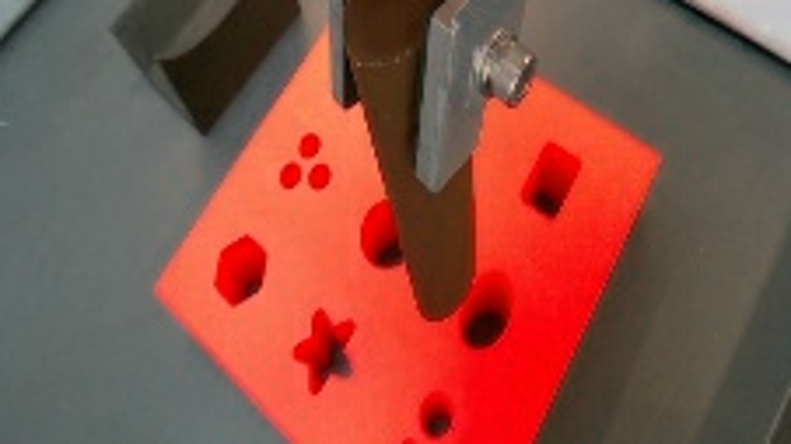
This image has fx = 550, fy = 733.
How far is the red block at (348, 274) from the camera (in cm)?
32.6
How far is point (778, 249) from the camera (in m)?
0.344
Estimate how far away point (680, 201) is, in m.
0.365
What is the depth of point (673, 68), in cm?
39.8
